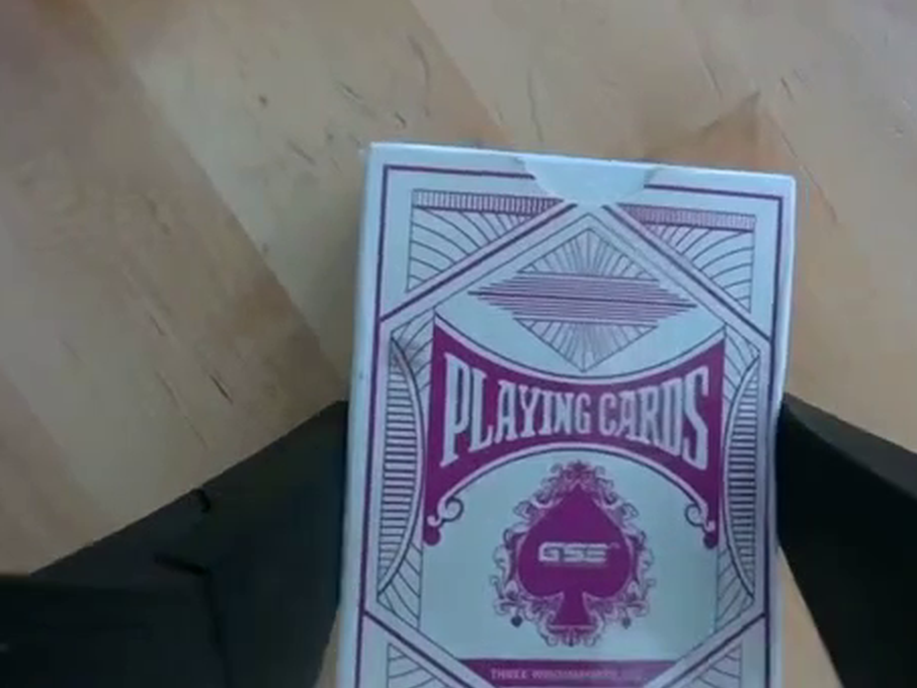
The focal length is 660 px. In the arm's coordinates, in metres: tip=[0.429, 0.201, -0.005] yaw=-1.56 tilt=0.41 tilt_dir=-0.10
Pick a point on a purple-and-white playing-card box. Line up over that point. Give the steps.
Purple-and-white playing-card box: pixel (575, 284)
Where the gripper would land: (574, 435)
Gap right in the picture: about -0.003 m
Gap up in the picture: about 0.022 m
Picture right, in the arm's axes = (cos(yaw), sin(yaw)) = (cos(-1.56), sin(-1.56)) = (0.011, -1.000)
Picture up, in the arm's axes = (-sin(yaw), cos(yaw)) = (1.000, 0.011)
Move = gap right * picture right + gap up * picture up = -0.003 * (0.011, -1.000) + 0.022 * (1.000, 0.011) = (0.022, 0.003) m
New position = tip + move = (0.429, 0.201) + (0.022, 0.003) = (0.451, 0.204) m
Length of the move = sqrt(0.022^2 + 0.003^2) = 0.022 m
Lined up already (within 0.02 m)? 0.022 >= 0.02, so no
